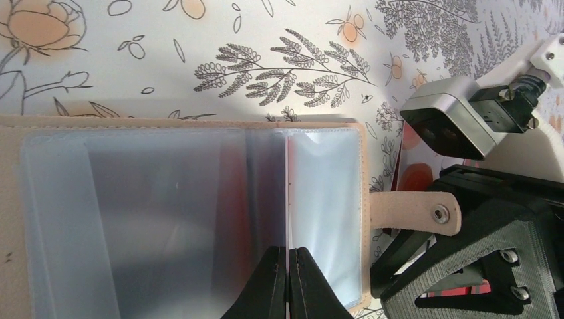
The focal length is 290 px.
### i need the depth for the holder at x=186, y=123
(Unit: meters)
0.105

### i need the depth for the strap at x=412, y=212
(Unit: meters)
0.153

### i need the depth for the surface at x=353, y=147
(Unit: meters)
0.158

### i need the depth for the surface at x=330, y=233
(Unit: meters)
0.150

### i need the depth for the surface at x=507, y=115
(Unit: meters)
0.127

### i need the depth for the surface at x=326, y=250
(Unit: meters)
0.149

